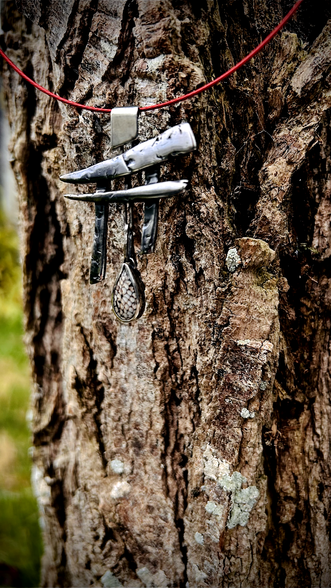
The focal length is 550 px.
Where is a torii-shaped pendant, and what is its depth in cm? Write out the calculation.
Location: (129, 196)
Edge pixels: (116, 316), (136, 108)
Apparent span = √((136 - 116)² + (316 - 108)²) = 209 px
Actual span ≈ 5.0 cm
Depth = focal length × actual span / apparent span = 550 × 5.0 / 209 = 13.2 cm
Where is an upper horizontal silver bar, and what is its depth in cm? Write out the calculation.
Location: (139, 156)
Edge pixels: (62, 181), (193, 135)
Apparent span = √((193 - 62)² + (181 - 135)²) = 139 px
Actual span ≈ 3.2 cm
Depth = focal length × actual span / apparent span = 550 × 3.2 / 139 = 12.7 cm
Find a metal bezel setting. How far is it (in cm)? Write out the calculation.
Location: (137, 290)
Edge pixels: (128, 263), (131, 322)
Apparent span = √((131 - 128)² + (322 - 263)²) = 59 px
Actual span ≈ 1.4 cm
Depth = focal length × actual span / apparent span = 550 × 1.4 / 59 = 13.1 cm
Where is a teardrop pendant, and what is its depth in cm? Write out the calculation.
Location: (128, 294)
Edge pixels: (127, 263), (128, 322)
Apparent span = √((128 - 127)² + (322 - 263)²) = 59 px
Actual span ≈ 1.4 cm
Depth = focal length × actual span / apparent span = 550 × 1.4 / 59 = 13.1 cm
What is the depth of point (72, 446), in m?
0.170
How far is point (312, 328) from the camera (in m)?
0.140
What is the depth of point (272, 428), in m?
0.140
